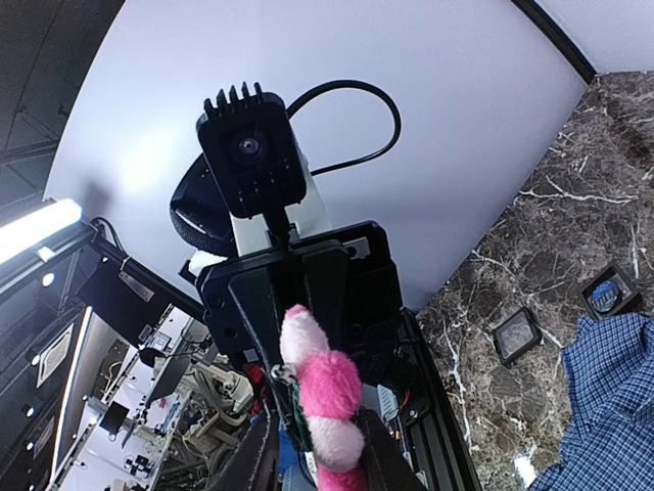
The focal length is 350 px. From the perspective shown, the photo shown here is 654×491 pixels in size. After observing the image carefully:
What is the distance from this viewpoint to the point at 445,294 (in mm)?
692

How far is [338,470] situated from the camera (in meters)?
0.067

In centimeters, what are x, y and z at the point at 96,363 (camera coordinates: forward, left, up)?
(447.1, 343.0, -181.4)

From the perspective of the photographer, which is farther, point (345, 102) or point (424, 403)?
point (345, 102)

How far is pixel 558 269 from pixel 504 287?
111mm

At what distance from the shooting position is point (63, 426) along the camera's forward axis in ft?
11.960

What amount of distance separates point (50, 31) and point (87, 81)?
2139 mm

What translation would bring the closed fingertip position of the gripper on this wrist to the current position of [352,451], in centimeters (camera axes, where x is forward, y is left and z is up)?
(-2.6, -0.7, 0.7)

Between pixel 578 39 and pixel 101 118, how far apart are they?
41.83 inches

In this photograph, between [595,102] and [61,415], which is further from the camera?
[61,415]

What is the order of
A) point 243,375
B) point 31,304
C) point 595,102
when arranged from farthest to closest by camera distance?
point 31,304, point 243,375, point 595,102

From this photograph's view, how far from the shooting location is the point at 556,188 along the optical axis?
533 millimetres

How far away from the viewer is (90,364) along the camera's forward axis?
4.324 metres

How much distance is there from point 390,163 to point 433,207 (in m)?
0.129

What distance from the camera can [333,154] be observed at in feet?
2.192

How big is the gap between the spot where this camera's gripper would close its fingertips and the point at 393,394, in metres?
0.587

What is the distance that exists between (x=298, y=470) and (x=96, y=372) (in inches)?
207.29

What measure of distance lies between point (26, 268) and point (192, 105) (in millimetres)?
458

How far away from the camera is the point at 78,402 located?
13.089 ft

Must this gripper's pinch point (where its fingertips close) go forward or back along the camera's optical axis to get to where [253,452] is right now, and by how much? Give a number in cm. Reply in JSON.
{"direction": "back", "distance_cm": 2.1}

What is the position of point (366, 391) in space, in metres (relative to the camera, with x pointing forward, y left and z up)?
(0.724, -0.107, -0.320)

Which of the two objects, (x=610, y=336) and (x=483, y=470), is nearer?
(x=610, y=336)

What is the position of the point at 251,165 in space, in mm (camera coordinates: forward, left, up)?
(136, 26, 32)

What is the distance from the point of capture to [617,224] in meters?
0.369

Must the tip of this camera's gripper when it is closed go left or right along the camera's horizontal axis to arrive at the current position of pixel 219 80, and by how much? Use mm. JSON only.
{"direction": "left", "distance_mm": 195}

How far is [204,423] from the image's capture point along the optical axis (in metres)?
2.360

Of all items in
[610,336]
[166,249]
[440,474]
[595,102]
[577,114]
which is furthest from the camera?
[166,249]
